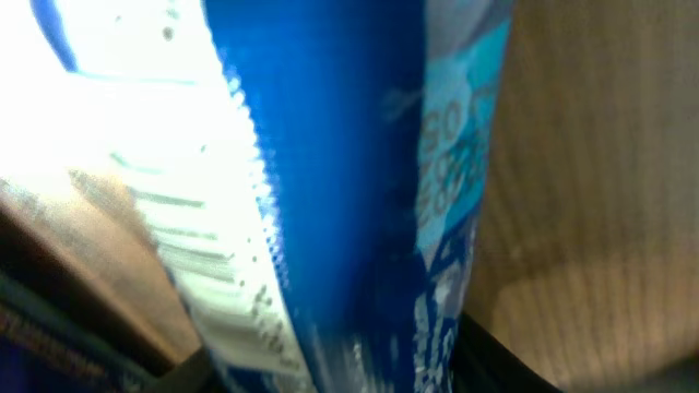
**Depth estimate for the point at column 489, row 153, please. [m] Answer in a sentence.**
Along the camera's viewing axis, the point at column 489, row 153 is 0.077 meters out.

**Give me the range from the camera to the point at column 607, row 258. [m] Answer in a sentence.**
Along the camera's viewing axis, the point at column 607, row 258 is 0.103 meters out.

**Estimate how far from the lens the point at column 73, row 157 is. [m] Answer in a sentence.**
The point at column 73, row 157 appears at a camera distance of 0.065 meters.

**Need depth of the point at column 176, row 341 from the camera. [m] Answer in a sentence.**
The estimated depth of the point at column 176, row 341 from the camera is 0.097 meters.

